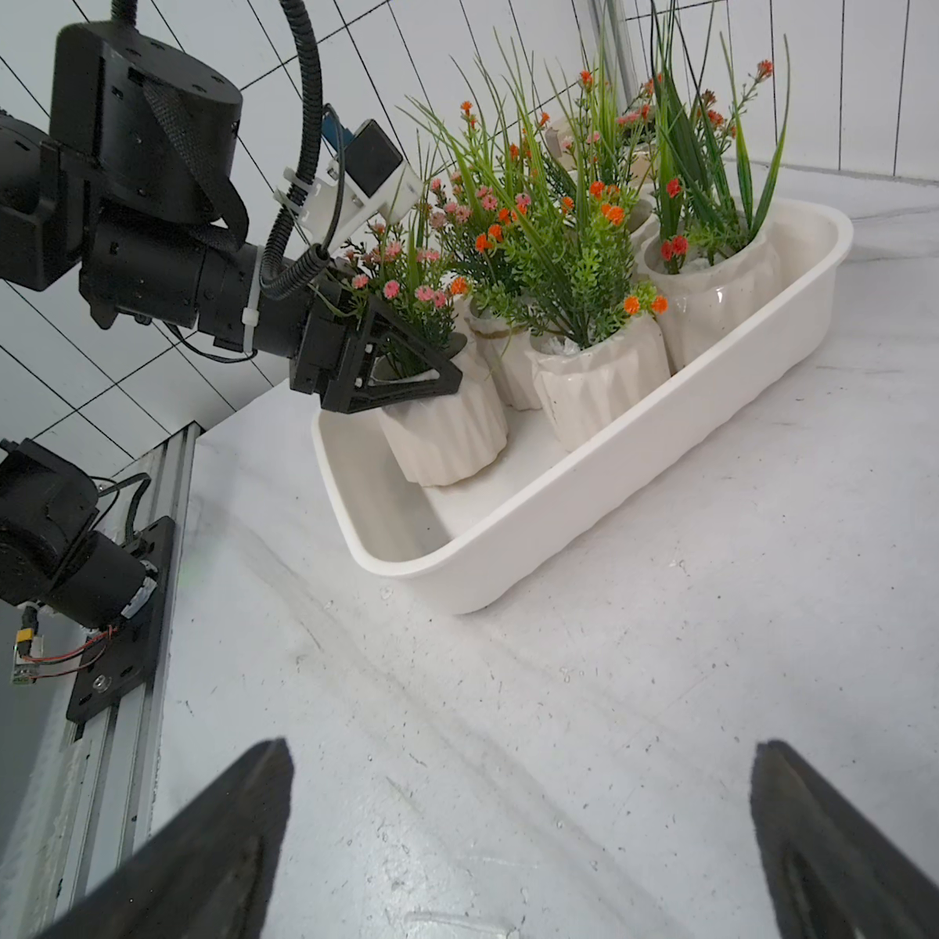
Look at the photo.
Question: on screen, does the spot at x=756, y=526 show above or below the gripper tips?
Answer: above

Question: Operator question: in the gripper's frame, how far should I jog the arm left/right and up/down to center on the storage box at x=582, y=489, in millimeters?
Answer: right: 33 mm and down: 48 mm

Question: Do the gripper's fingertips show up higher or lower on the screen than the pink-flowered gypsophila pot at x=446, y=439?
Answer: lower

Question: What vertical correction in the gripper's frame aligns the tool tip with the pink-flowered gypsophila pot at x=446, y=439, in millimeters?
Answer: down: 61 mm

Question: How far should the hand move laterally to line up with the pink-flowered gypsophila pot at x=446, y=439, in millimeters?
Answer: left: 54 mm

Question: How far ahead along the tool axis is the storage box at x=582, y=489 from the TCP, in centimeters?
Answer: ~18.8 cm

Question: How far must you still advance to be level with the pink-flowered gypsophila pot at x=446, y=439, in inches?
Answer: ~11.0 in

